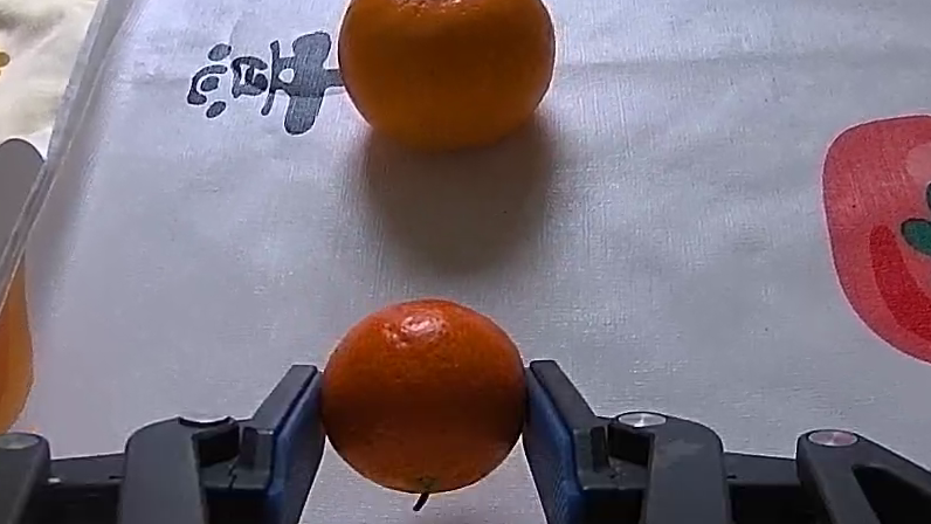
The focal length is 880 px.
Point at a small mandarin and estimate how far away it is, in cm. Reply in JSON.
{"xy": [425, 395], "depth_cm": 13.2}
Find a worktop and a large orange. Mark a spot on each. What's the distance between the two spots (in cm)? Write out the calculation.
Worktop: at (735, 33), depth ≈ 26.1 cm
Large orange: at (448, 50), depth ≈ 21.7 cm
Difference in the image plane ≈ 9.3 cm
Depth difference = 26.1 - 21.7 = 4.4 cm
Straight-line distance = sqrt(difference in the image plane^2 + depth difference^2) = sqrt(9.3^2 + 4.4^2) = 10.3 cm
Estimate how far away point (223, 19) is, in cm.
29.9
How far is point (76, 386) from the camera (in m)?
0.20
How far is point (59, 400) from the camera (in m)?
0.20
